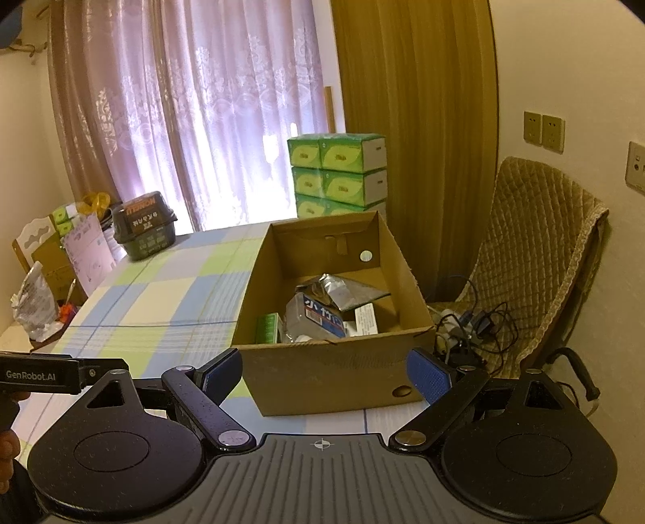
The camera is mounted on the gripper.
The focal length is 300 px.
Using depth, how far is the blue label at pixel (319,319) from the small green carton at pixel (268,329)? I need it in inches.

2.8 inches

Using depth, how far is the cardboard box at pixel (323,375) from the quilted cover at pixel (536,250)? I need it in inches.

25.2 inches

Using depth, how far is the silver foil pouch at pixel (343,288) from the curtains at pixel (194,121)? I need it in inches.

60.3 inches

Using depth, how far is the surface at (212,139) from the surface at (280,275)? I need it in inches.

52.3 inches

Using depth, how far is the pink paper bag at pixel (89,258) from the white carton at pixel (365,319)? I need it in inches.

59.2 inches

Using depth, how far is the surface at (321,493) from the surface at (544,97)? I need it in inches.

35.2 inches

So how far away from us is the white carton at pixel (365,319) in this picture? I need it in inches.

16.2 inches

